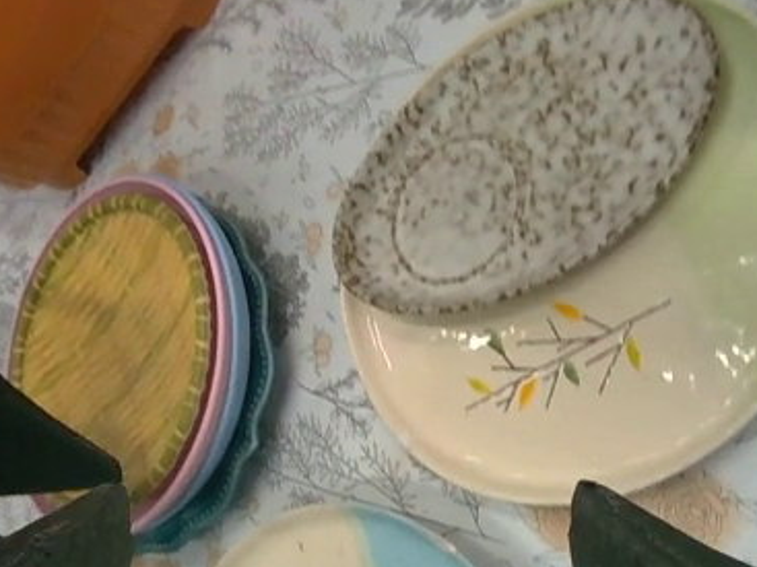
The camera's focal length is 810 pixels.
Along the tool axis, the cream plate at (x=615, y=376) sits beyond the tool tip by 122 millimeters.
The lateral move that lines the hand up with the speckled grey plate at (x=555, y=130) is 80 millimeters to the right.
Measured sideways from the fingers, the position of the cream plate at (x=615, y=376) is 98 millimeters to the right.
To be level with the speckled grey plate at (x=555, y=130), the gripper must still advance 211 millimeters.
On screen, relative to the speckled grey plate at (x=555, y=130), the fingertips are lower.
